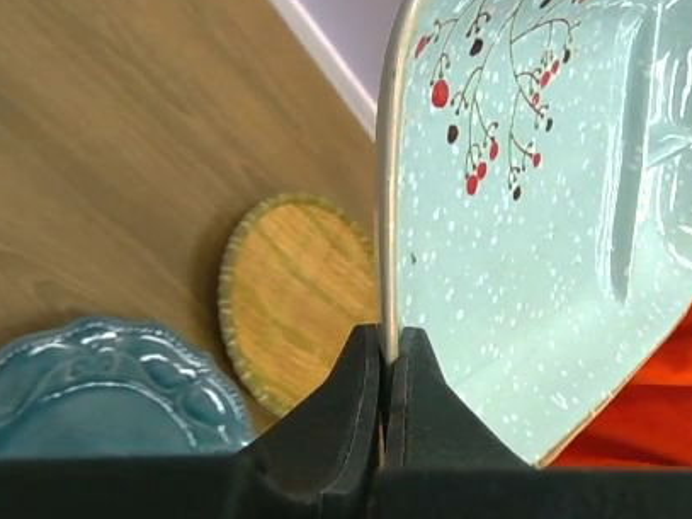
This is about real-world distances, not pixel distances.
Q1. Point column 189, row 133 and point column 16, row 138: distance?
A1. ~12.0 centimetres.

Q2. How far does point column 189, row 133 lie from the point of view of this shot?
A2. ~48.9 centimetres.

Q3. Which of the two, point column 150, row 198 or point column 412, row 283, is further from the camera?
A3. Point column 150, row 198.

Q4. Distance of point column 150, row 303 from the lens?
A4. ~44.3 centimetres.

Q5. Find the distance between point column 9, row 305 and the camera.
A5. ~38.1 centimetres.

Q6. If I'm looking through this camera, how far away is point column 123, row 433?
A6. ~40.5 centimetres.

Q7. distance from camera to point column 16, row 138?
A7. ~39.9 centimetres.

